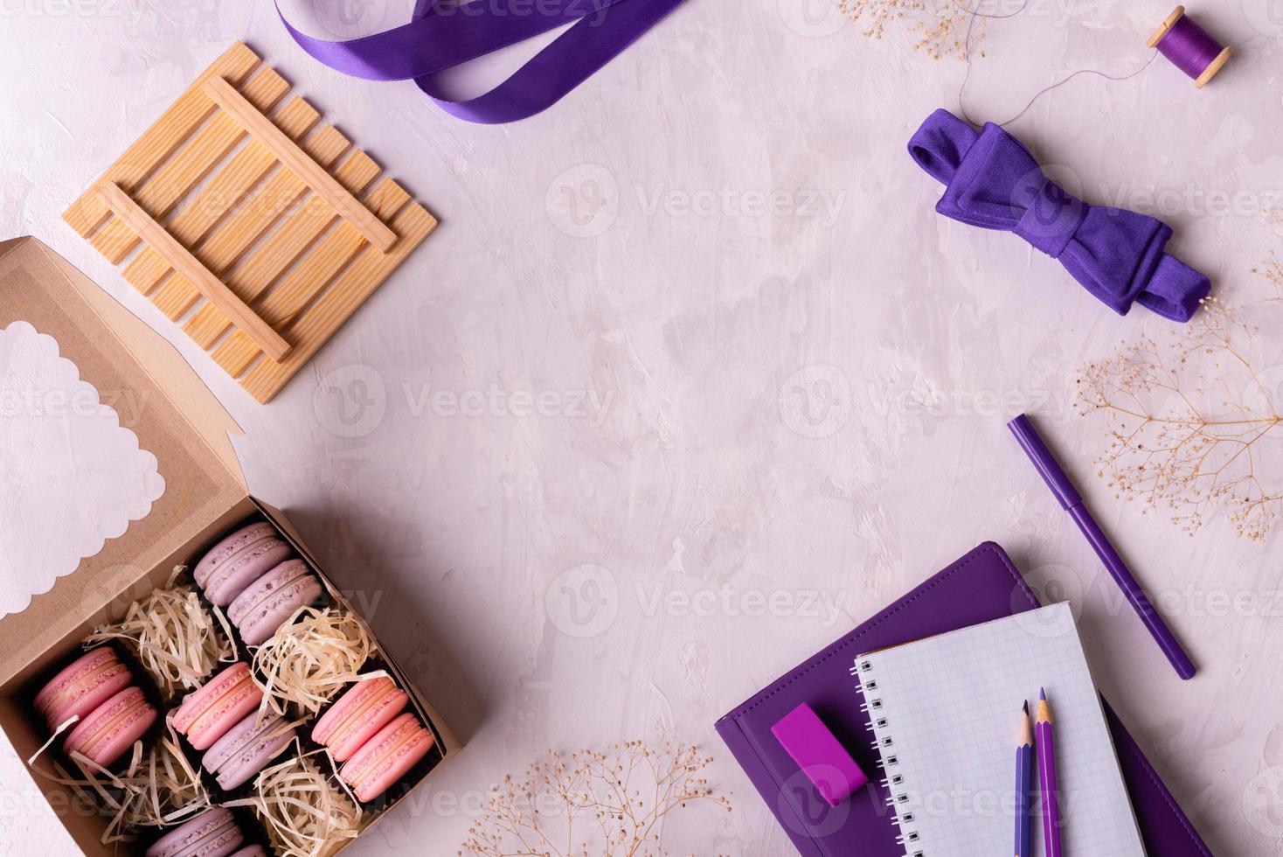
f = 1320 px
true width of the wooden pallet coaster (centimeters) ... 12.3
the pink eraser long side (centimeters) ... 4.7
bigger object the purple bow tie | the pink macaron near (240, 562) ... purple bow tie
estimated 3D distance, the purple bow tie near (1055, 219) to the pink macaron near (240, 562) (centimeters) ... 41.3
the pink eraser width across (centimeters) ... 2.1
